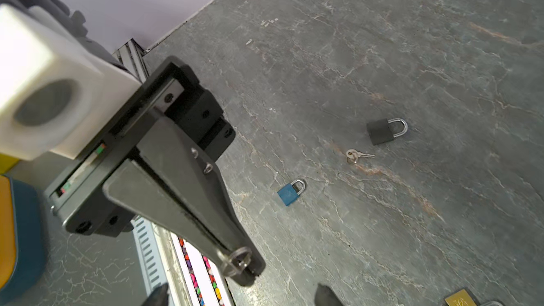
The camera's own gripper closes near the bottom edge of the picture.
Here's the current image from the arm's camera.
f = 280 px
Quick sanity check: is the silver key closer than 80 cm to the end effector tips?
Yes.
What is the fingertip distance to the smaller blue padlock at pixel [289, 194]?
33.8 cm in a straight line.
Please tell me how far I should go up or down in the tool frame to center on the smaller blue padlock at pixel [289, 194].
It's 16.6 cm down.
